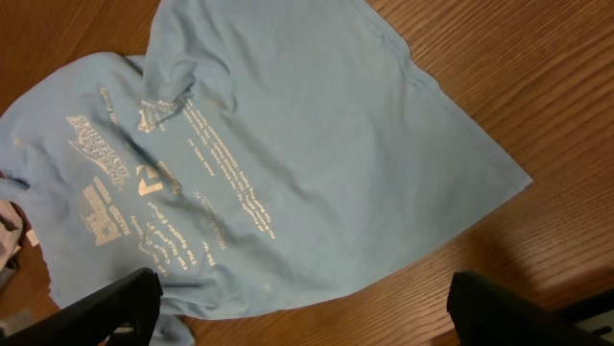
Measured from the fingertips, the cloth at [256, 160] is twenty-eight centimetres away.
